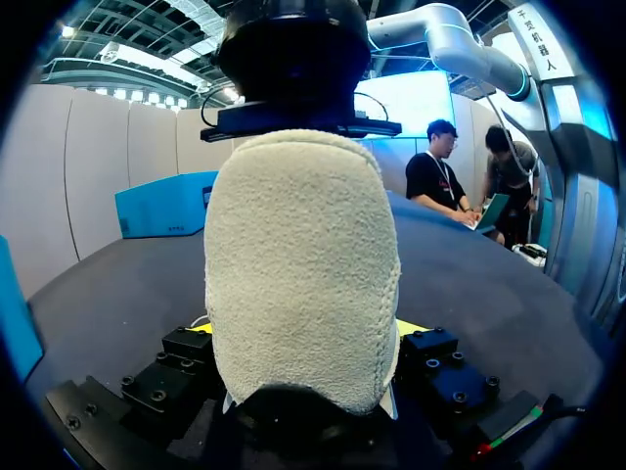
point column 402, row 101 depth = 142 cm.
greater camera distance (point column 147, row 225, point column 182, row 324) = Point column 147, row 225.
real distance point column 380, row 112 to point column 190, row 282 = 203 cm.
